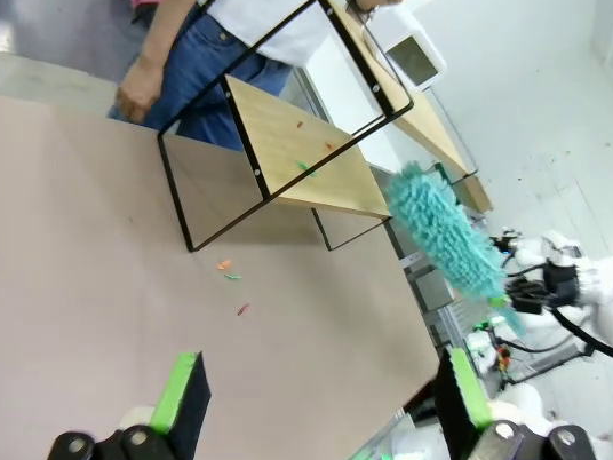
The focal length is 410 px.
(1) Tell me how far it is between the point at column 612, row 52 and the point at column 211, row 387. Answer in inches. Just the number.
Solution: 150.4
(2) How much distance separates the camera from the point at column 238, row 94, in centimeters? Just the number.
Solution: 55.1
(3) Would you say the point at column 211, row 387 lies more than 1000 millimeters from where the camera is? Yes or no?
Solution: no
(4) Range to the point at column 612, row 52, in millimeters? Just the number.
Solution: 2579
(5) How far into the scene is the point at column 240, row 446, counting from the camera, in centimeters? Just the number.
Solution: 47.5
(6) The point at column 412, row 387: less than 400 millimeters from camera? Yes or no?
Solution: no
